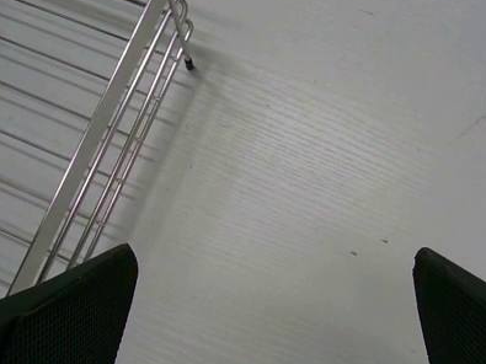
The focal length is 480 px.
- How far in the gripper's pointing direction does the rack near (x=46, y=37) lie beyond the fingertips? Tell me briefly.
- The approach-axis offset between the TCP and the rack near (x=46, y=37) is 0.245 m.
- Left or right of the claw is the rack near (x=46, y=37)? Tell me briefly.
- From the hand's current position, the rack near (x=46, y=37) is to the left.
